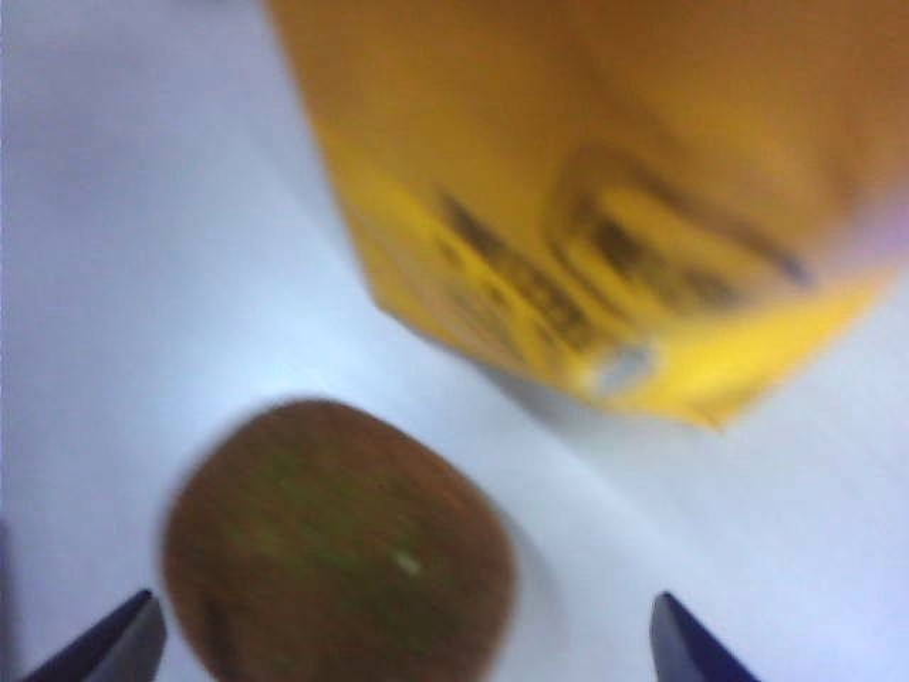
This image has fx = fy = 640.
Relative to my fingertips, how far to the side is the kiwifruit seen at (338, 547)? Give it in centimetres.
1.4 centimetres left
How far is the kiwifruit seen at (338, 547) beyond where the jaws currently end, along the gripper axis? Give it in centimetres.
1.9 centimetres
